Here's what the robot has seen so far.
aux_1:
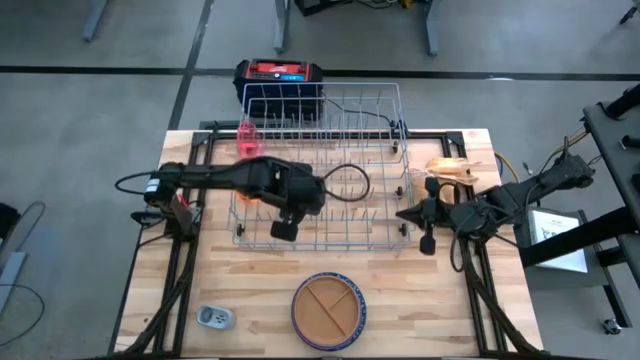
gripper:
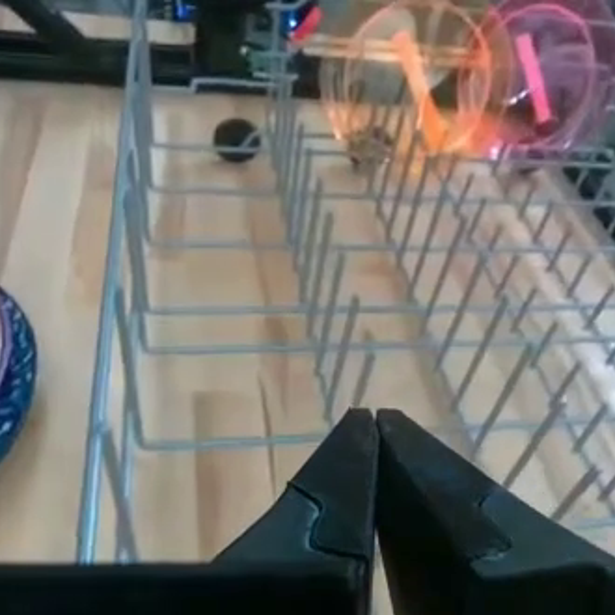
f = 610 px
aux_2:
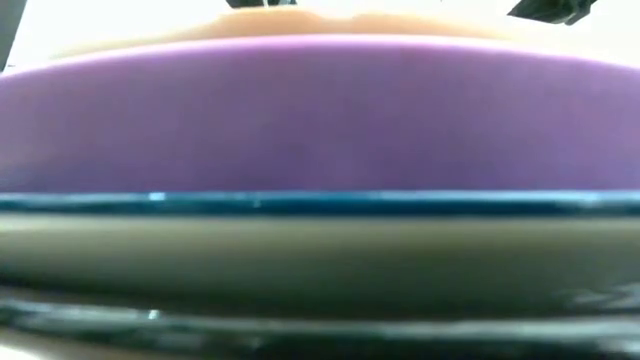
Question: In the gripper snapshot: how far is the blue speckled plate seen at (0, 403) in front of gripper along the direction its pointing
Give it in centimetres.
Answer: 19.1 centimeters ahead.

